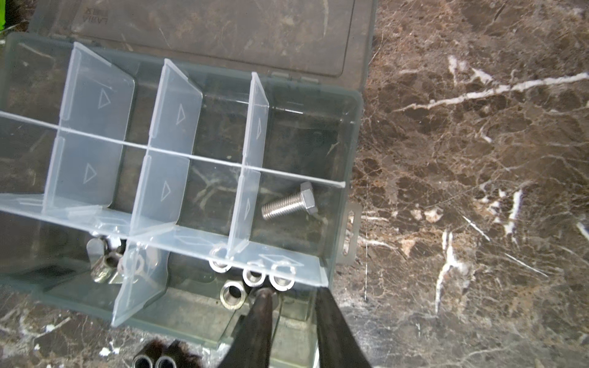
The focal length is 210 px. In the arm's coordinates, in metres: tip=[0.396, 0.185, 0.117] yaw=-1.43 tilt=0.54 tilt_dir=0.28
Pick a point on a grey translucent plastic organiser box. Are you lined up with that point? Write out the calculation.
Grey translucent plastic organiser box: at (289, 248)
Going straight down, the gripper lands at: (301, 246)
Gap right in the picture ≈ -0.012 m
Gap up in the picture ≈ -0.002 m
Picture right, in the arm's axes = (cos(yaw), sin(yaw)) = (cos(-1.43), sin(-1.43)) = (0.140, -0.990)
Picture up, in the arm's axes = (-sin(yaw), cos(yaw)) = (0.990, 0.140)
Move = gap right · picture right + gap up · picture up = -0.012 · (0.140, -0.990) + (-0.002) · (0.990, 0.140) = (-0.004, 0.012) m
New position = tip + move = (0.396, 0.185) + (-0.004, 0.012) = (0.392, 0.197) m
Distance to move = √((-0.004)² + 0.012²) = 0.013 m
Lined up (within 0.02 m)? 0.013 < 0.02, so yes
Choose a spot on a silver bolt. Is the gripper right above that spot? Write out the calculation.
Silver bolt: at (301, 201)
Going straight down, the gripper lands at: (301, 246)
Gap right in the picture ≈ 0.001 m
Gap up in the picture ≈ 0.040 m
Picture right, in the arm's axes = (cos(yaw), sin(yaw)) = (cos(-1.43), sin(-1.43)) = (0.140, -0.990)
Picture up, in the arm's axes = (-sin(yaw), cos(yaw)) = (0.990, 0.140)
Move = gap right · picture right + gap up · picture up = 0.001 · (0.140, -0.990) + 0.040 · (0.990, 0.140) = (0.040, 0.005) m
New position = tip + move = (0.396, 0.185) + (0.040, 0.005) = (0.436, 0.190) m
Distance to move = √(0.040² + 0.005²) = 0.040 m
Lined up (within 0.02 m)? 0.040 ≥ 0.02, so no
